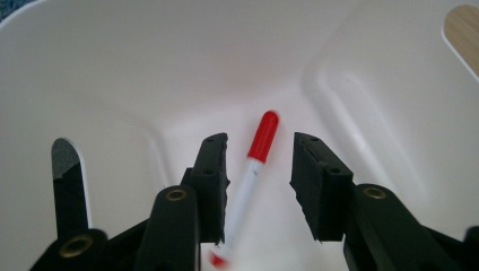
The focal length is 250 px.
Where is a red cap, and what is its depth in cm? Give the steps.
Location: (270, 121)
Opposite edges: (256, 158), (274, 112)
Span in pixels = √((274 − 256)² + (158 − 112)²) = 49 px
Actual span ≈ 4.7 cm
Distance = focal length × actual span / span in pixels = 250 × 4.7 / 49 = 24.0 cm
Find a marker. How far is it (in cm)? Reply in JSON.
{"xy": [221, 251], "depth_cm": 20.3}
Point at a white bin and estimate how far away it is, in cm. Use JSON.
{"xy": [135, 76], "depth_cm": 17.4}
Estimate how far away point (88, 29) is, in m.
0.133
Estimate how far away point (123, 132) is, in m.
0.200
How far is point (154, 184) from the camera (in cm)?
21.8
